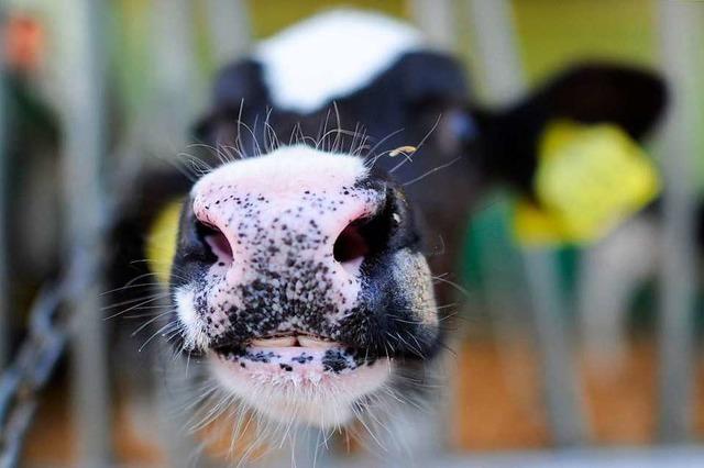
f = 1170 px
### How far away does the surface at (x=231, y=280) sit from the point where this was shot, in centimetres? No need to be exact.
The camera is 36 centimetres from the surface at (x=231, y=280).

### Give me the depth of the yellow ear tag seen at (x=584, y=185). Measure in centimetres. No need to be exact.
Around 61 centimetres.

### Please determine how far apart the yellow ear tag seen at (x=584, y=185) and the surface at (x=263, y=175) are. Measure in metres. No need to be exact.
I get 0.29 metres.

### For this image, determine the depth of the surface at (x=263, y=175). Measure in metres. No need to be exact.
About 0.37 metres from the camera.

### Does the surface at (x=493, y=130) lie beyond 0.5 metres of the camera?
Yes

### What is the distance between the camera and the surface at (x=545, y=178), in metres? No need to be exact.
Approximately 0.63 metres.

